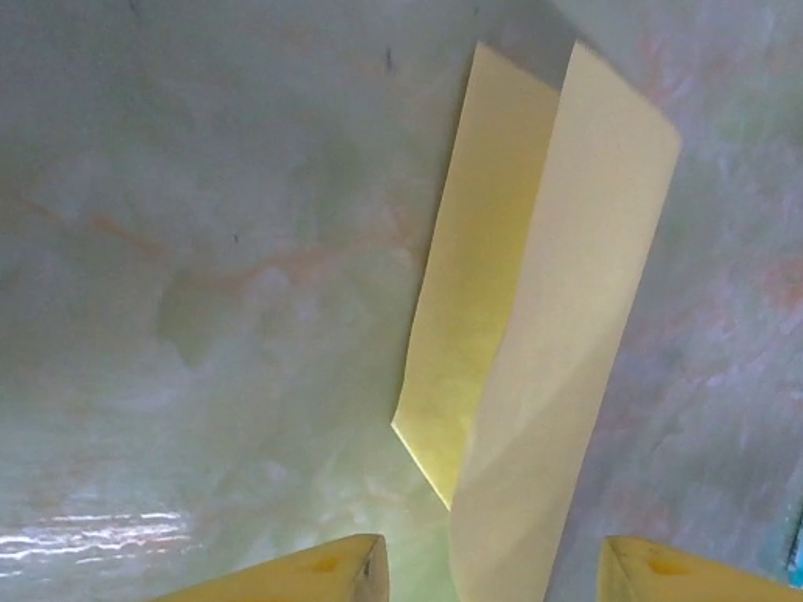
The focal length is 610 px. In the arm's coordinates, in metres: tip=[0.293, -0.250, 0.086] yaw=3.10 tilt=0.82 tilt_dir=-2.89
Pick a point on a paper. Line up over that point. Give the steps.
Paper: pixel (556, 187)
Spot straight below the gripper: (278, 398)
Offset right in the picture ≈ 0.093 m
Offset up in the picture ≈ 0.045 m
Picture right, in the arm's axes = (cos(yaw), sin(yaw)) = (cos(3.10), sin(3.10)) = (-0.999, 0.042)
Picture up, in the arm's axes = (-sin(yaw), cos(yaw)) = (-0.042, -0.999)
Move = offset right × picture right + offset up × picture up = 0.093 × (-0.999, 0.042) + 0.045 × (-0.042, -0.999) = (-0.095, -0.041) m
Goal = tip + move = (0.293, -0.250) + (-0.095, -0.041) = (0.198, -0.291) m
Length of the move = √((-0.095)² + (-0.041)²) = 0.103 m
Already lined up (within 0.02 m)? 0.103 ≥ 0.02, so no
